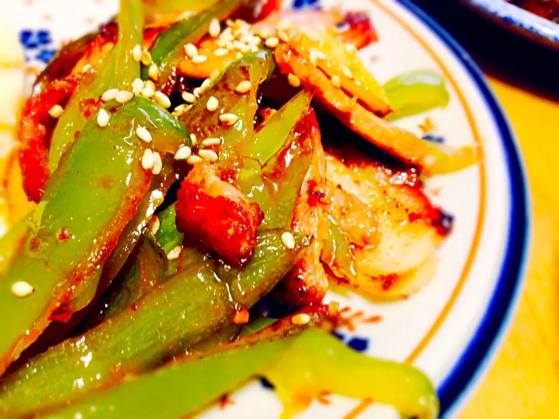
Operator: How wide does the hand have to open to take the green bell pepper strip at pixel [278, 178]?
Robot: approximately 0.012 m
